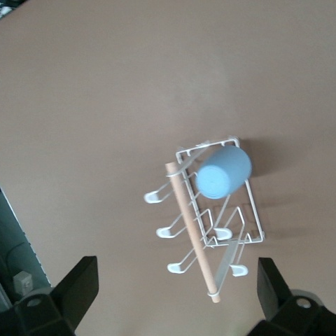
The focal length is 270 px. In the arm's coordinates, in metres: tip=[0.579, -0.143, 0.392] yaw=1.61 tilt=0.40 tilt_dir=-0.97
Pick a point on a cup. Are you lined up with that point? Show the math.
Cup: pixel (223, 174)
Where the gripper would land: (258, 144)
Gap right in the image: about -0.032 m
Gap up in the image: about -0.013 m
Image right, in the arm's axes = (cos(yaw), sin(yaw)) = (cos(1.61), sin(1.61)) = (-0.039, 0.999)
Image up, in the arm's axes = (-sin(yaw), cos(yaw)) = (-0.999, -0.039)
Move = gap right * image right + gap up * image up = -0.032 * (-0.039, 0.999) + (-0.013) * (-0.999, -0.039) = (0.014, -0.031) m
Goal = tip + move = (0.579, -0.143) + (0.014, -0.031) = (0.593, -0.174) m
Length of the move = sqrt(0.014^2 + (-0.031)^2) = 0.034 m
Lined up (within 0.02 m)? 0.034 >= 0.02, so no
